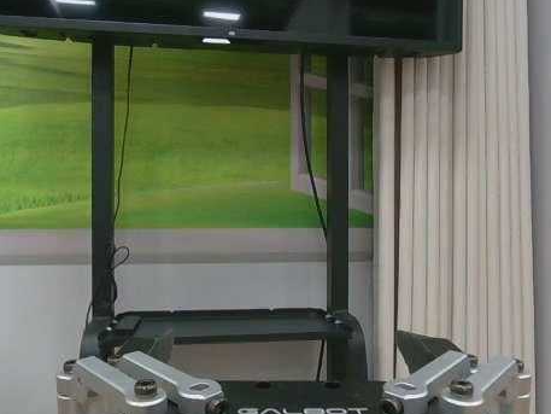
The distance from the camera to the surface at (357, 100) comes out to 1200 mm.
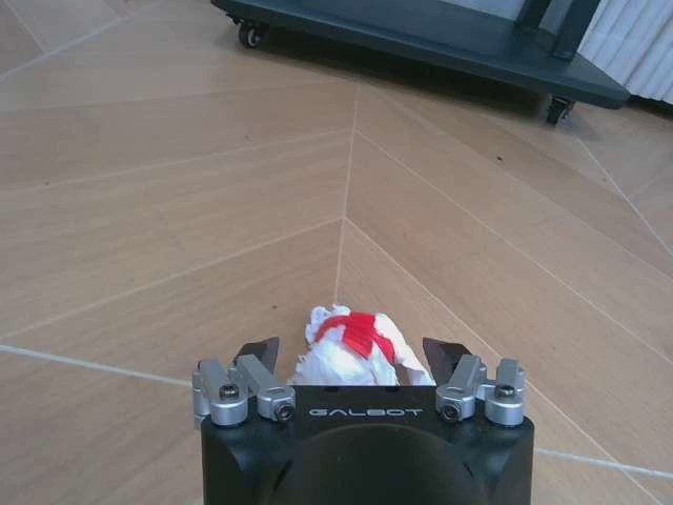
The distance from the camera to the surface at (260, 100) comes out to 514 mm.
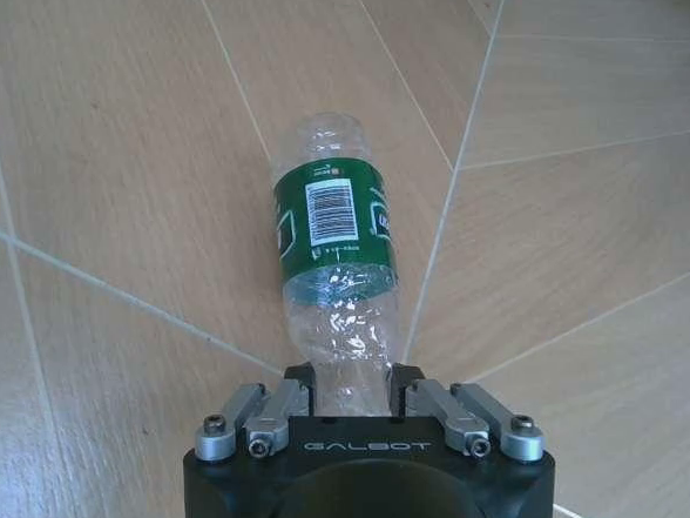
The distance from the camera to the surface at (53, 13) comes out to 286 mm.
